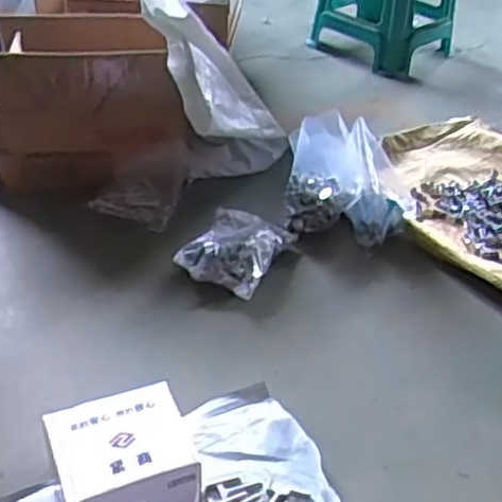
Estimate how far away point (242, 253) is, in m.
1.163
